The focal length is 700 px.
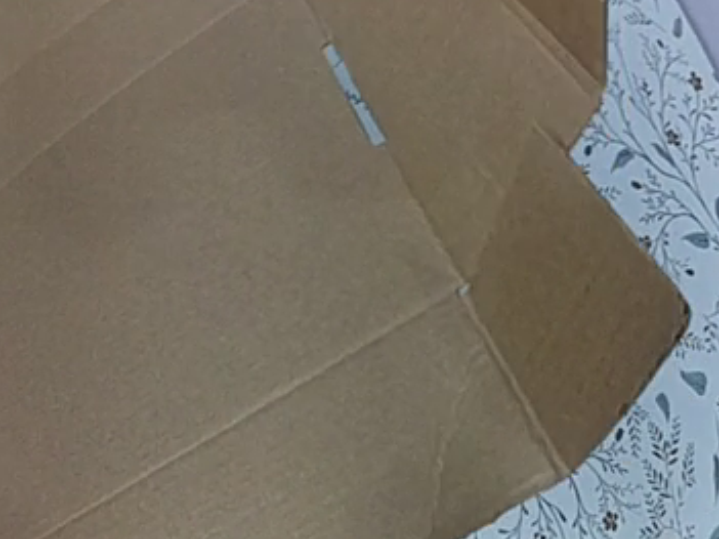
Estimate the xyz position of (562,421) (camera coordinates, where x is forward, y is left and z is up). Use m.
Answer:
(0.152, -0.045, -0.035)

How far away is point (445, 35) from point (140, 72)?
162 mm

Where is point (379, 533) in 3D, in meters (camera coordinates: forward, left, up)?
(0.166, -0.004, -0.066)

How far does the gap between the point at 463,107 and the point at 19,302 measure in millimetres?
200

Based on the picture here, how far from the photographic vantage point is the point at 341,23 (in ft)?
0.820

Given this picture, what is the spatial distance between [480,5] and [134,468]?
0.174 metres

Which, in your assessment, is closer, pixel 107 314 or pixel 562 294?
pixel 562 294

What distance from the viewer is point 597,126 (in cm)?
52.0

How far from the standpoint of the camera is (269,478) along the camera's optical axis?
0.615ft

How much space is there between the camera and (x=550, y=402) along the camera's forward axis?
0.510ft

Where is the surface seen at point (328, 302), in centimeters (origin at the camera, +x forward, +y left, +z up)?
(20.5, 0.9, -1.0)

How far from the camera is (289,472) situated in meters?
0.186

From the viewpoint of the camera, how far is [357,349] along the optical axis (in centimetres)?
19.4

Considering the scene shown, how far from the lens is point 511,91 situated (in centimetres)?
17.4

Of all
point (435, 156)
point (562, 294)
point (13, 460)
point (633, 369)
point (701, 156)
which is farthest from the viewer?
point (701, 156)

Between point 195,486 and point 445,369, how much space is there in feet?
0.270

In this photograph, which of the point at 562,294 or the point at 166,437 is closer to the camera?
the point at 562,294

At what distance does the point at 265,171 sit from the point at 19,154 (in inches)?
6.11

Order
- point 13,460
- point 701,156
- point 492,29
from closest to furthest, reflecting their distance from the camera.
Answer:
point 492,29
point 13,460
point 701,156

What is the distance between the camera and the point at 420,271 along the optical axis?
0.645ft

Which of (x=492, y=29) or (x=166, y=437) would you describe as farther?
(x=166, y=437)

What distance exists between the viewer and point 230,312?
0.722ft

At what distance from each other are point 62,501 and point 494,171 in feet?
0.581
